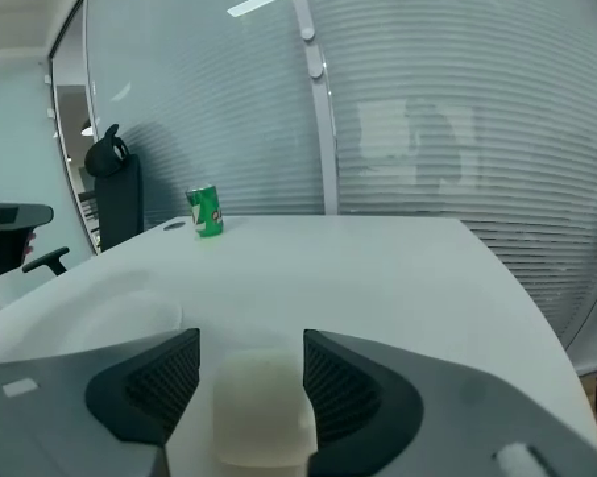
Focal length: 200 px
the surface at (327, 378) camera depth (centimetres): 7
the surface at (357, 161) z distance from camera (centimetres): 46
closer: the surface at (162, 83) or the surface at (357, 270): surface at (357, 270)
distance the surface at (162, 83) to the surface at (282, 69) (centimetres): 44
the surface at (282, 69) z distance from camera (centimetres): 40
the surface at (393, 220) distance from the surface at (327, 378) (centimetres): 38
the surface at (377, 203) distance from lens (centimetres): 48
